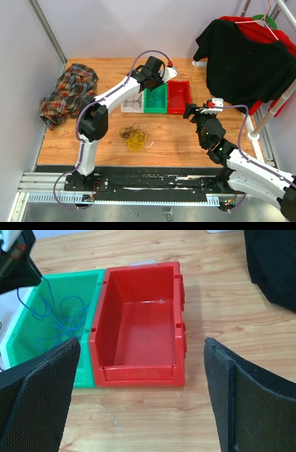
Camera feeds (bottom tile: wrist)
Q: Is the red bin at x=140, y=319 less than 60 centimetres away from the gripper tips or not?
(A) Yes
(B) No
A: (A) Yes
